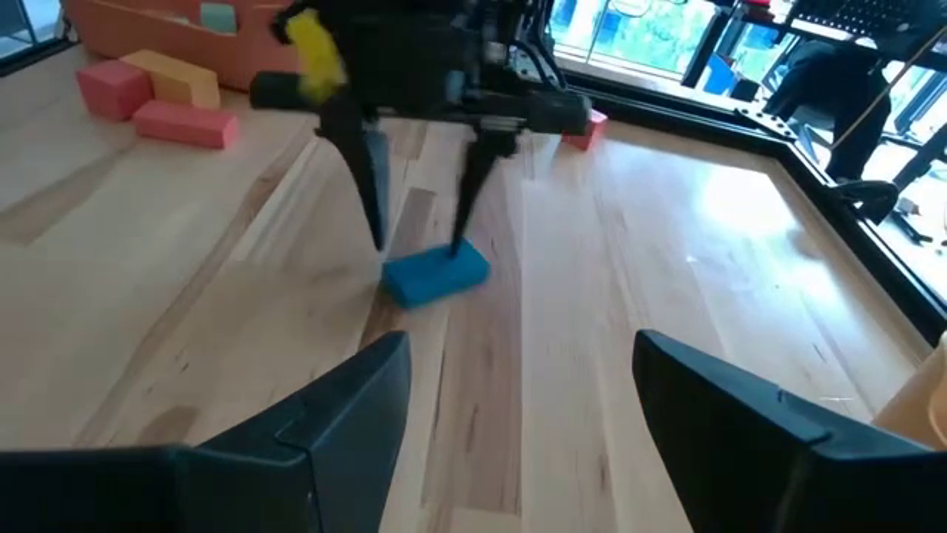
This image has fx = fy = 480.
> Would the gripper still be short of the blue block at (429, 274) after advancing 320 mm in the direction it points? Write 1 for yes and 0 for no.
0
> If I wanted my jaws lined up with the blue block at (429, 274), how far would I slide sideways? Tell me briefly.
Approximately 43 mm to the left.
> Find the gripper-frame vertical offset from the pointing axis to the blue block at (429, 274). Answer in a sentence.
Go 48 mm down.
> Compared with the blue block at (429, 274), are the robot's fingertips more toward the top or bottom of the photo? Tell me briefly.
The robot's fingertips are nearer the bottom of the photo than the blue block at (429, 274).
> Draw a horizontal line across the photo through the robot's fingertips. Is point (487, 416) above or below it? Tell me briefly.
In the photo, point (487, 416) is below the robot's fingertips.
